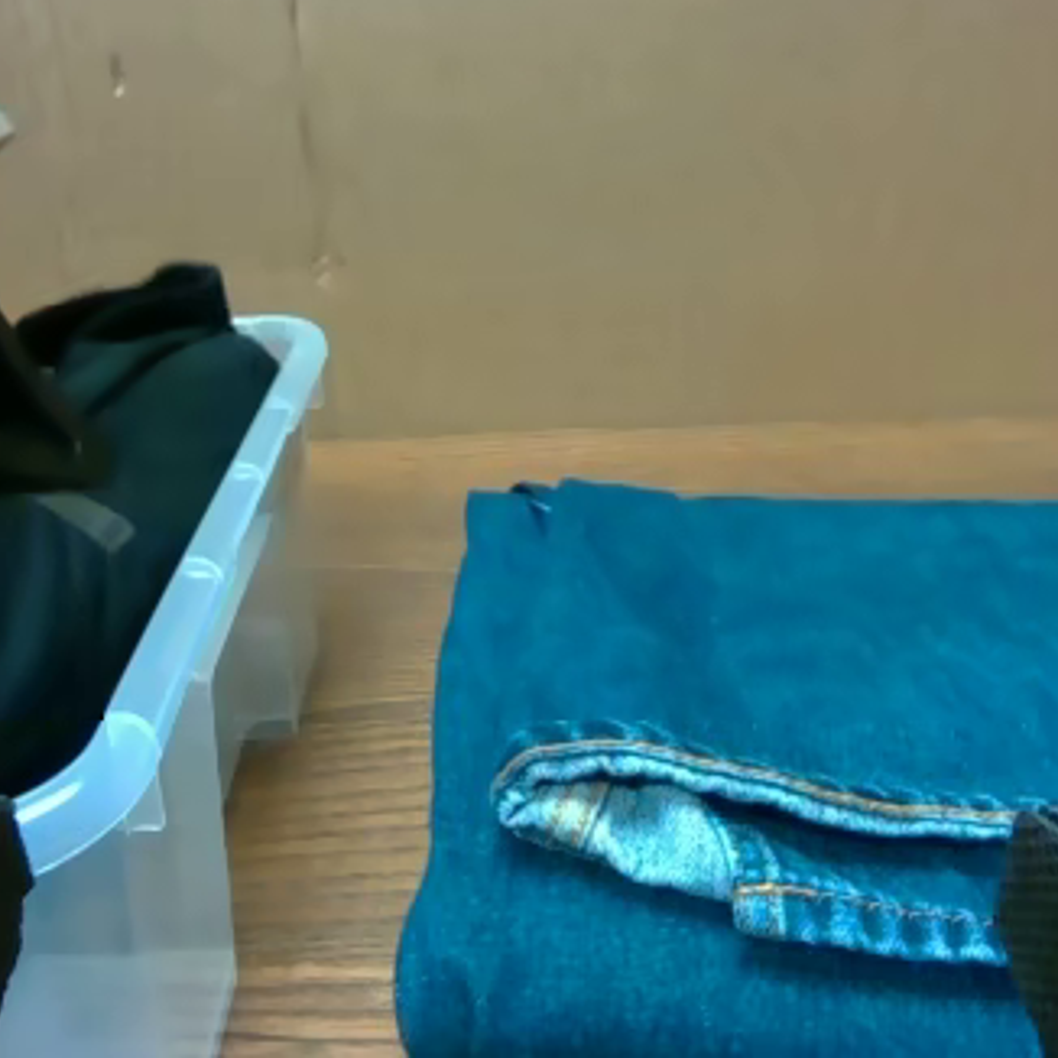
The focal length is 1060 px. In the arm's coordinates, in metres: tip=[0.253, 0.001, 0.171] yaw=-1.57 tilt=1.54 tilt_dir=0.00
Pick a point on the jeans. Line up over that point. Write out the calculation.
Jeans: pixel (910, 673)
Spot straight below the gripper: below the image
Error right in the image ≈ 0.121 m
Error up in the image ≈ 0.203 m
Image right, in the arm's axes = (cos(yaw), sin(yaw)) = (cos(-1.57), sin(-1.57)) = (0.001, -1.000)
Image up, in the arm's axes = (-sin(yaw), cos(yaw)) = (1.000, 0.001)
Move = error right × image right + error up × image up = 0.121 × (0.001, -1.000) + 0.203 × (1.000, 0.001) = (0.203, -0.121) m
Target = tip + move = (0.253, 0.001) + (0.203, -0.121) = (0.456, -0.120) m
Length of the move = √(0.203² + (-0.121)²) = 0.236 m
Lined up already (within 0.02 m)? 0.236 ≥ 0.02, so no
